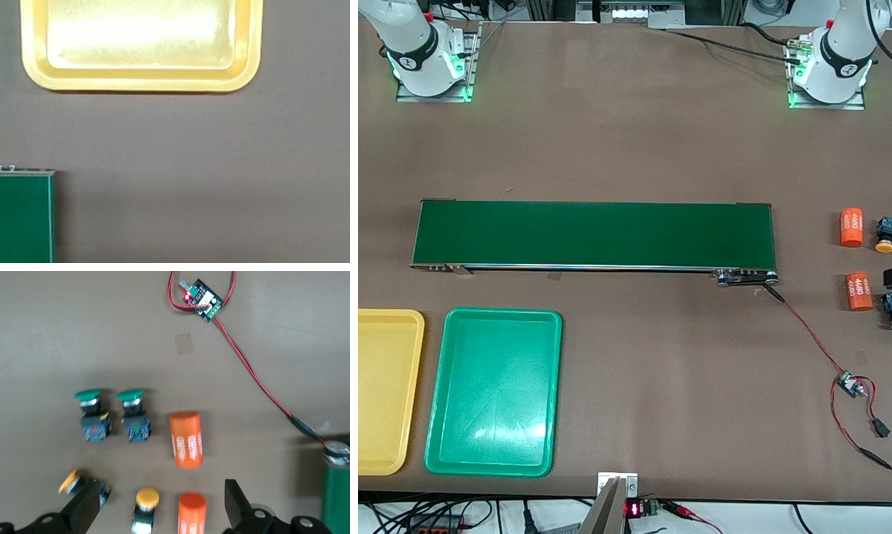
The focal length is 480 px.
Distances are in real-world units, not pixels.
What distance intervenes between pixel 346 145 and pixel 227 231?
0.176 metres

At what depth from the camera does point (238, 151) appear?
1.930 feet

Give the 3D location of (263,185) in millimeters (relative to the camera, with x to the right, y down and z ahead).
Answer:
(106, 66, 593)

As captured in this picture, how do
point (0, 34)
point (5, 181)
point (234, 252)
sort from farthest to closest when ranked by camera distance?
point (234, 252), point (0, 34), point (5, 181)

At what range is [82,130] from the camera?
0.573m

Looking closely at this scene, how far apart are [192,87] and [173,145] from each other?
0.072 metres

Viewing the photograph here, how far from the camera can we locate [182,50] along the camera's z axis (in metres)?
0.579

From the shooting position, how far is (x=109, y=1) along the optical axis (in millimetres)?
568

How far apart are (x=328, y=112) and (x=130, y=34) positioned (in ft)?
0.823

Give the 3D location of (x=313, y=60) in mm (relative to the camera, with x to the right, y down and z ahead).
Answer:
(159, -80, 588)

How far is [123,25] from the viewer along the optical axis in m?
0.571

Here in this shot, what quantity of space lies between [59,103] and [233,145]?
0.213 meters

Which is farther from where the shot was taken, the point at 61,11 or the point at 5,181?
the point at 61,11

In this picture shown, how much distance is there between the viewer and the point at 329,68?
59.0 cm

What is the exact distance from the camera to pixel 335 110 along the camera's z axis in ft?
1.947

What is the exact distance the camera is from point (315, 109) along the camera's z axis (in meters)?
0.592

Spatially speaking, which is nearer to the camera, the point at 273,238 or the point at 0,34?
the point at 0,34

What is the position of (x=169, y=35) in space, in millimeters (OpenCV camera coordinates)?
(-7, -109, 577)

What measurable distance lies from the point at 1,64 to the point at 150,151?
20.2 centimetres

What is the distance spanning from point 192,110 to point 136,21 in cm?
12.0

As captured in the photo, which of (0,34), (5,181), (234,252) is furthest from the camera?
(234,252)

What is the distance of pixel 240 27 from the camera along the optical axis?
577 mm
